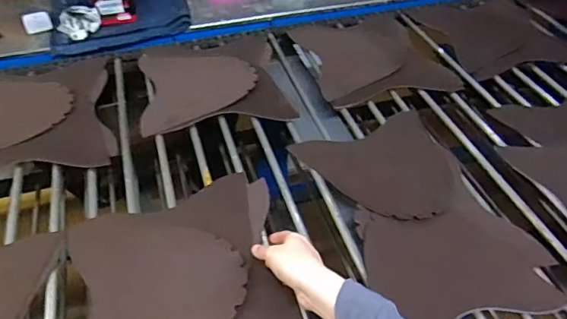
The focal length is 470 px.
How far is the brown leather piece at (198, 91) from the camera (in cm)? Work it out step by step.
Opposite edges: (140, 68), (255, 69)
Actual span: about 23.2 cm
Span in pixels = sqrt((255 - 140)^2 + (69 - 68)^2) = 115 px
Distance from the camera = focal length * actual span / span in pixels = 470 * 23.2 / 115 = 94.8 cm
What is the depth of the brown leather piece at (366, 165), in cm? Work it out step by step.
Opposite edges: (295, 158), (455, 158)
Actual span: about 26.2 cm
Span in pixels = 455 - 295 = 160 px
Distance from the camera = focal length * actual span / span in pixels = 470 * 26.2 / 160 = 77.0 cm
